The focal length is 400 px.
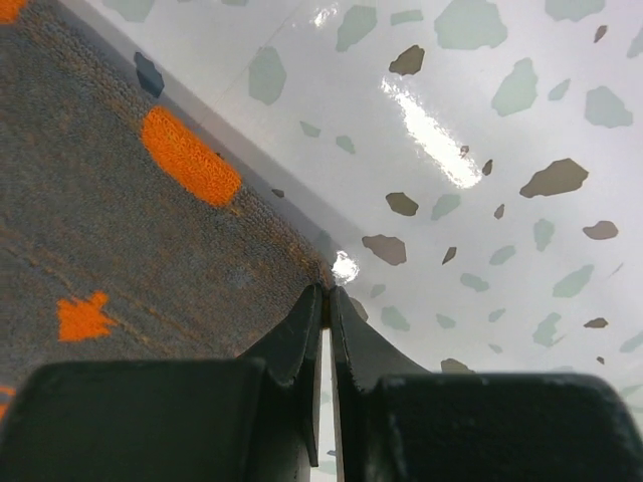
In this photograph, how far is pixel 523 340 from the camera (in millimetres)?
187

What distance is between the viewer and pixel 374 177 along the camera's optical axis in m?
0.154

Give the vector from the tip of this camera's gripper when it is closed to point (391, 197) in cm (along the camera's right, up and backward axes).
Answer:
(2.6, 3.8, -0.8)

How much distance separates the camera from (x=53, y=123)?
0.139m

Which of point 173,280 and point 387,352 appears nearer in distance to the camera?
point 387,352

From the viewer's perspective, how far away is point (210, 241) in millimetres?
152

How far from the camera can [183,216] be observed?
0.148 meters

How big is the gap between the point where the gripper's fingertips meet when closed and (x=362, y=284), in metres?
0.030

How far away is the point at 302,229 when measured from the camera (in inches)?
6.49

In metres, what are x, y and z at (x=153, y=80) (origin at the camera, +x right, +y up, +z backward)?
(-0.063, 0.060, -0.140)

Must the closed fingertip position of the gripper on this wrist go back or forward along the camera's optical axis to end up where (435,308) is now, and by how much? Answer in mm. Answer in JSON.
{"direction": "forward", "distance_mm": 31}

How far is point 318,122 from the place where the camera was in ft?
0.478

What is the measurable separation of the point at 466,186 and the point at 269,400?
13.4cm

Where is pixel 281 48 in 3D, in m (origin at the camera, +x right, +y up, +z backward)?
(-0.016, 0.068, -0.135)

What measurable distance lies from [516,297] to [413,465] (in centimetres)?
16.7

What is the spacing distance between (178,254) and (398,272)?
0.299ft

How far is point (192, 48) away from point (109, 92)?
0.107 ft

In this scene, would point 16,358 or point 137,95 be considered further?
point 16,358

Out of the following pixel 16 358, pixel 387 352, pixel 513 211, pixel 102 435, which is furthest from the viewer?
pixel 16 358

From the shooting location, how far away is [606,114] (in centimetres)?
14.2

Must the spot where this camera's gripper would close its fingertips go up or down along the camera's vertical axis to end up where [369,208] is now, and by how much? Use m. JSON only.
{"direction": "up", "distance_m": 0.034}

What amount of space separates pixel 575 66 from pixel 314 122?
0.093m

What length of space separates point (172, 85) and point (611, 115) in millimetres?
160

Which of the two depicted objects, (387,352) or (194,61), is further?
(194,61)

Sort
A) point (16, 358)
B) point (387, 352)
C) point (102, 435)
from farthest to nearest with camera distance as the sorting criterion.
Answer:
1. point (16, 358)
2. point (387, 352)
3. point (102, 435)

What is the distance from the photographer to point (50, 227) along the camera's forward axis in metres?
0.152

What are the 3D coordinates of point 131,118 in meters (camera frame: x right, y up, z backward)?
(-0.071, 0.046, -0.139)
